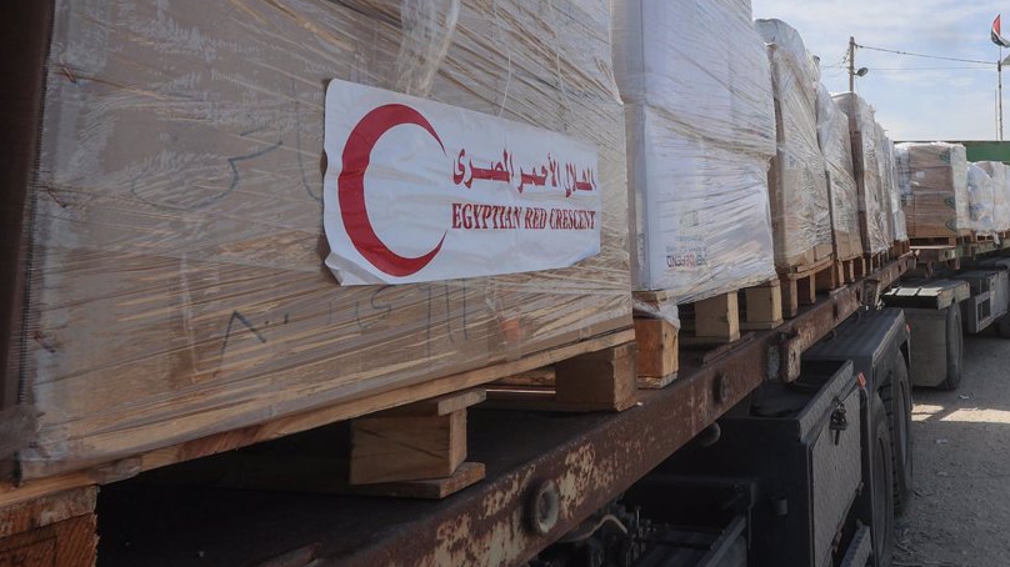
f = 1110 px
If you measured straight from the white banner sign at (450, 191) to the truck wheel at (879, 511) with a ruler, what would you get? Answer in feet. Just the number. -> 10.1
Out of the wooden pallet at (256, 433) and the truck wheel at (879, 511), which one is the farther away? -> truck wheel
